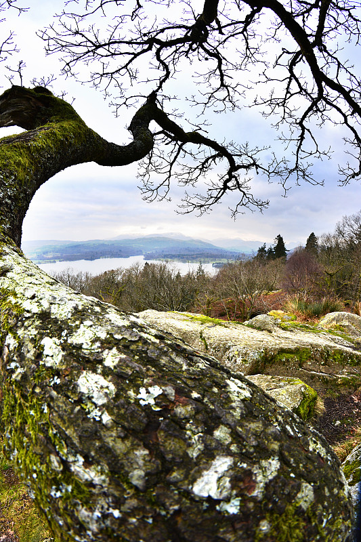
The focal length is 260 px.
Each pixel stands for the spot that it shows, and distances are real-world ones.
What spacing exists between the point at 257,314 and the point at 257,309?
0.36 m

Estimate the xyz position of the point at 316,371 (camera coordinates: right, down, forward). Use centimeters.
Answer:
(280, 207, 543)

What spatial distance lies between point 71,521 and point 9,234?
1.65 metres

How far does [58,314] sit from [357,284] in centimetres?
2081

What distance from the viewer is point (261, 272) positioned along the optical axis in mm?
24969

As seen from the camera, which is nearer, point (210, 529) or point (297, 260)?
point (210, 529)

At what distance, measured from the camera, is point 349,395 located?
497cm

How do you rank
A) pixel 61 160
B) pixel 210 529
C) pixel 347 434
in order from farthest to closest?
pixel 347 434 → pixel 61 160 → pixel 210 529

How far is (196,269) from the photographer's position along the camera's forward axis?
2733cm

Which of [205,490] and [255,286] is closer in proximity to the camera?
[205,490]

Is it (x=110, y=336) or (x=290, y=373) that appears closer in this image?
(x=110, y=336)

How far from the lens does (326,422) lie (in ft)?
13.9

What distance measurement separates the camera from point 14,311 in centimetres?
119

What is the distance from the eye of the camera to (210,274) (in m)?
32.7

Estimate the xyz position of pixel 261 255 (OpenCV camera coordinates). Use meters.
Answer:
(17.35, -3.40, 56.41)

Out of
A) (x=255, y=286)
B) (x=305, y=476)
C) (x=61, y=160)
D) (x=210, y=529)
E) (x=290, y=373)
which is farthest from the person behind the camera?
(x=255, y=286)

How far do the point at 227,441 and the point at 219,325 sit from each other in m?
5.83

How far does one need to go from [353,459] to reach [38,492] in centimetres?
257

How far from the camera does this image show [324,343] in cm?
584

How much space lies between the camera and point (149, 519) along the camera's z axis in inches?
29.8

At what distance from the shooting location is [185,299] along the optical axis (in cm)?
2152

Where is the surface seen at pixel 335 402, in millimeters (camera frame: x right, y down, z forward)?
(2831, 2405, 4824)

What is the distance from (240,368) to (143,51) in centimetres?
614
